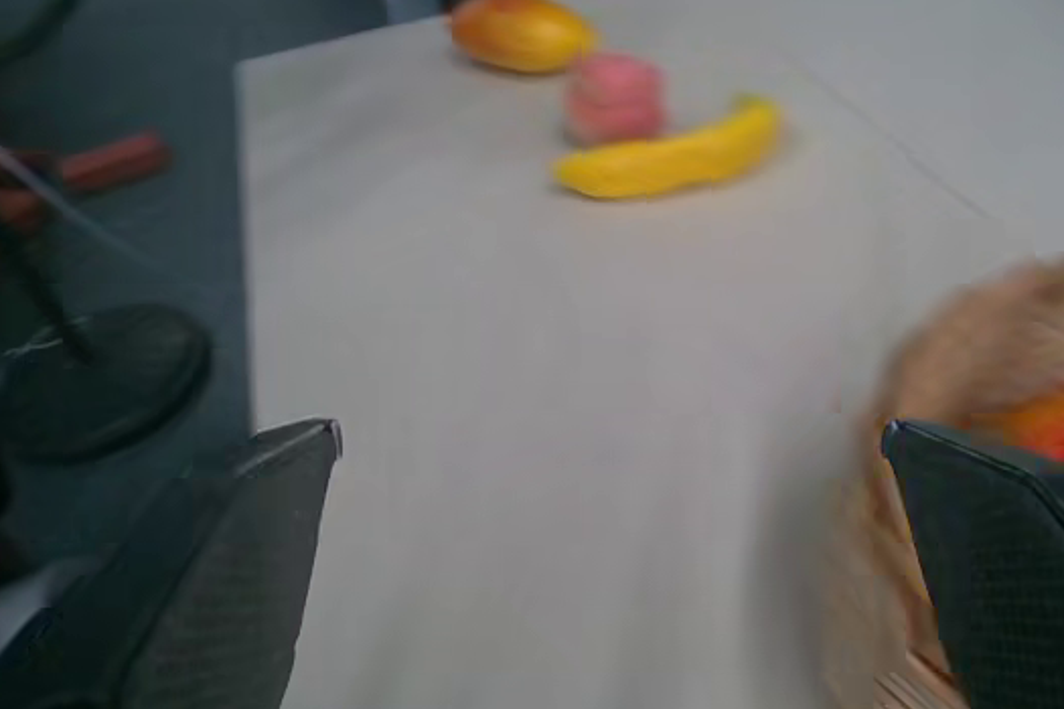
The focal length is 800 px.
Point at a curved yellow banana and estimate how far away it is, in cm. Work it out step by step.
Location: (714, 152)
Edge pixels: (575, 192), (780, 122)
Size in the image = √((780 - 575)² + (192 - 122)²) = 217 px
Real size ≈ 12.7 cm
Distance = focal length × real size / size in the image = 800 × 12.7 / 217 = 46.8 cm
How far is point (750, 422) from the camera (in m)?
0.34
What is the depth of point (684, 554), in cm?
29.6
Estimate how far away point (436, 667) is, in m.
0.28
